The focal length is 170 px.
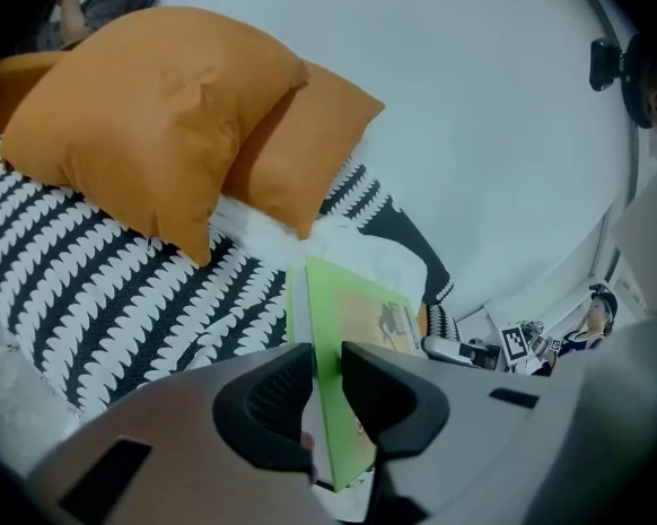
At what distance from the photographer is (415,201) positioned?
0.560 m

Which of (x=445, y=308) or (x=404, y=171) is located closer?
(x=404, y=171)

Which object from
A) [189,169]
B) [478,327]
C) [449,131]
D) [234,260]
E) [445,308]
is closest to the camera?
[189,169]

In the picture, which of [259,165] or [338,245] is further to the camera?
[338,245]

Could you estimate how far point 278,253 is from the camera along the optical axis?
0.350 m

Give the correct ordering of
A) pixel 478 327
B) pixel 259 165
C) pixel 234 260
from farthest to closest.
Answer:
pixel 478 327, pixel 234 260, pixel 259 165

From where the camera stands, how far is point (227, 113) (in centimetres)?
14.8

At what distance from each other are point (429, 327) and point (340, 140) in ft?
2.413

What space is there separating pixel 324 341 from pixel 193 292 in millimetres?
231

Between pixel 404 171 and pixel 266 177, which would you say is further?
pixel 404 171

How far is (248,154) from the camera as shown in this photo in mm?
251

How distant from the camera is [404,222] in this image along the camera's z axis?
21.97 inches

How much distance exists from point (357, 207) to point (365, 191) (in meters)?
0.054

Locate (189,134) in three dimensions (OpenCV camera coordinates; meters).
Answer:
(-0.145, -0.133, 0.121)

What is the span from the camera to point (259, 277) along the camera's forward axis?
328 mm

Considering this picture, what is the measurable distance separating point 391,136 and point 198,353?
0.689m

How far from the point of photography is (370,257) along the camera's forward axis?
20.24 inches

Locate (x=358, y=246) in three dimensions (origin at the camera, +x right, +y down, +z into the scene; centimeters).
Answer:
(8.9, -4.7, 50.3)

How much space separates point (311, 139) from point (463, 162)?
552mm

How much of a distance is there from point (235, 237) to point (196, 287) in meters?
0.133

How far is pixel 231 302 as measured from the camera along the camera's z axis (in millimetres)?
263

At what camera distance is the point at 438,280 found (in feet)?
2.203

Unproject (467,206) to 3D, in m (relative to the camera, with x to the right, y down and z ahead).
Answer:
(0.545, -0.218, 0.542)
